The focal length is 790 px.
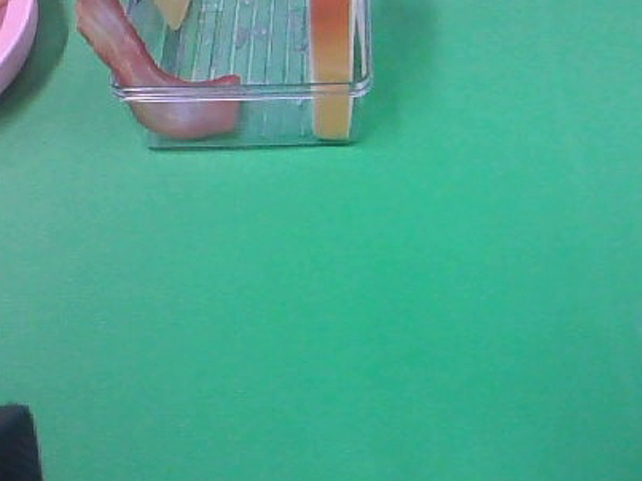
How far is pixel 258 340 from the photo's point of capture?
37.1cm

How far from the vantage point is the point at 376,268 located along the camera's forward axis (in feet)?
1.28

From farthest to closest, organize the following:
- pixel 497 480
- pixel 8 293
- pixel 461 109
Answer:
1. pixel 461 109
2. pixel 8 293
3. pixel 497 480

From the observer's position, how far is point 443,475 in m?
0.33

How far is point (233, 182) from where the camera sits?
426mm

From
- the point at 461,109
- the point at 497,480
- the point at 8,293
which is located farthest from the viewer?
the point at 461,109

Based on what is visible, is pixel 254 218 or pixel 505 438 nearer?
pixel 505 438

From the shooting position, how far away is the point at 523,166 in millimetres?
422

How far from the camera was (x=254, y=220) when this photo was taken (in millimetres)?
411

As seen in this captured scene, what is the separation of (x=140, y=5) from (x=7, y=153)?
0.374ft

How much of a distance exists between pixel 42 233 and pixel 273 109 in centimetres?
13.4

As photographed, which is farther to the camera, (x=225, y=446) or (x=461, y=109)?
(x=461, y=109)

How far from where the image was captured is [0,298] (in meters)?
0.39

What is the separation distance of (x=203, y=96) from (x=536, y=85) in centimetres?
19.1

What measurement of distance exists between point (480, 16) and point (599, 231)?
16.8 cm

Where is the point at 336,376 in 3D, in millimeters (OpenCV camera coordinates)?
(7, 62, 359)

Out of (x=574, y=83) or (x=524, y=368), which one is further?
(x=574, y=83)

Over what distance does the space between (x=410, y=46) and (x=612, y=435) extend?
25.4cm

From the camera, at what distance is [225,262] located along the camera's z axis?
0.40 meters

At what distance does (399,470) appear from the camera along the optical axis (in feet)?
1.09

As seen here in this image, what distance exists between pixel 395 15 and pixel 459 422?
0.874 feet

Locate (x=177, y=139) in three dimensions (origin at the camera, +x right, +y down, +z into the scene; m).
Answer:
(-0.078, -0.055, 0.435)

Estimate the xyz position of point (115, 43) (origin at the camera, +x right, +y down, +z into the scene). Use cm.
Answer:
(-10.0, -9.6, 39.2)
